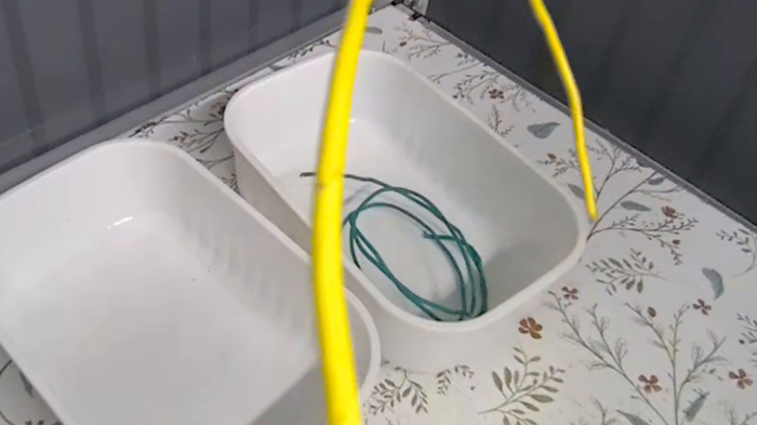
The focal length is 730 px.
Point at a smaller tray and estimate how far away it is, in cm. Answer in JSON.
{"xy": [142, 290], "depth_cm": 49.0}
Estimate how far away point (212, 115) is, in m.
0.620
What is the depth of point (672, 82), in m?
0.629
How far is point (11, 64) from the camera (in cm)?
53.8
